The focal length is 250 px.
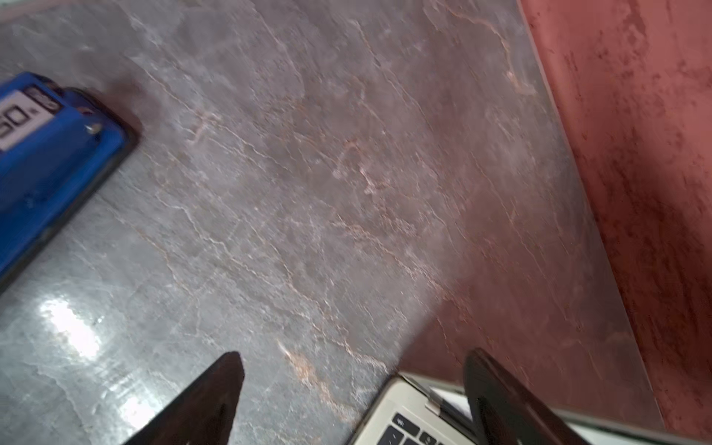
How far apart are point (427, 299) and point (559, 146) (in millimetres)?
194

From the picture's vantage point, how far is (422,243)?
0.20m

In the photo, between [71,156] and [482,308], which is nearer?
[71,156]

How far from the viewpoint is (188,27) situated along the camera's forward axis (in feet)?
0.48

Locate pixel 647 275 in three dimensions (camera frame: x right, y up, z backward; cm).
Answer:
(32.0, -5.6, -27.1)

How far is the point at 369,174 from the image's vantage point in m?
0.18

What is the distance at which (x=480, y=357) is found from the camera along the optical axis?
0.286 feet

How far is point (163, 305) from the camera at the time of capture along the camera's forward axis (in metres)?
0.14

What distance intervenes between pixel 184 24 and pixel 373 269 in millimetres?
185

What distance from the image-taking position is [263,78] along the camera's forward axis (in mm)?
159

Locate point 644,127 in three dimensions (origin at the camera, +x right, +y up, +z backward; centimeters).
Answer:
(25.8, 7.7, -22.1)

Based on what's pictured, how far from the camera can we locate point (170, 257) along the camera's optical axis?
14.4cm

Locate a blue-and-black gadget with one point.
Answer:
(50, 165)

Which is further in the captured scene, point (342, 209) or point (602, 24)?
point (602, 24)

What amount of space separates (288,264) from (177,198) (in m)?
0.07

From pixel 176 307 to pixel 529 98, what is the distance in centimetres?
31.7

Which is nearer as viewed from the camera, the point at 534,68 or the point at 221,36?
the point at 221,36

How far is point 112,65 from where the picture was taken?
0.14 m
